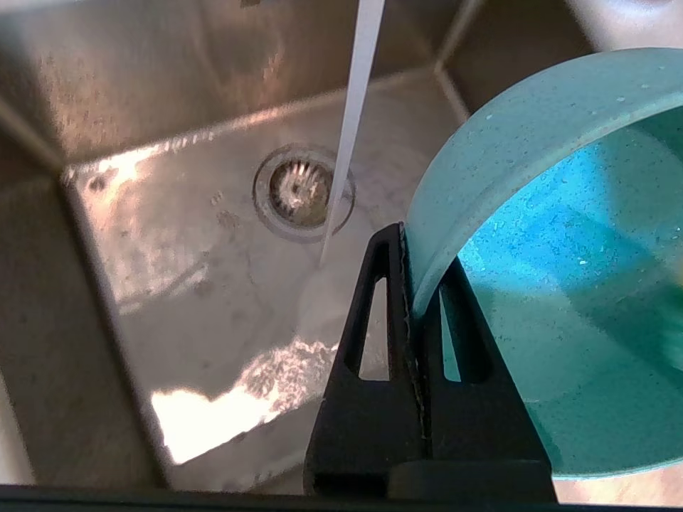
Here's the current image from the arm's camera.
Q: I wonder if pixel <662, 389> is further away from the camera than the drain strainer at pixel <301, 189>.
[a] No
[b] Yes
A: a
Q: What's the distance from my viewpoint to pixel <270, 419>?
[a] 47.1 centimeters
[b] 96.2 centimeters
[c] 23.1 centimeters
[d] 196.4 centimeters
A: a
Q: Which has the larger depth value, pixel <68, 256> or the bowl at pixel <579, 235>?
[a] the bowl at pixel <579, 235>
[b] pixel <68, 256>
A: b
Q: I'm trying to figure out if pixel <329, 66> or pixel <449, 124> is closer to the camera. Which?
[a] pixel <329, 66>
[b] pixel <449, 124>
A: a
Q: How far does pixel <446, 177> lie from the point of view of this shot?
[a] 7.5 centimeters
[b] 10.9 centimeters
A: b
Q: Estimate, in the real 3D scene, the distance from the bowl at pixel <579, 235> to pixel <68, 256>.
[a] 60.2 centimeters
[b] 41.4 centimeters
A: b
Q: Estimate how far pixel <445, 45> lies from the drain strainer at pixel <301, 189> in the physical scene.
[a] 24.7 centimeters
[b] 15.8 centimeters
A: a
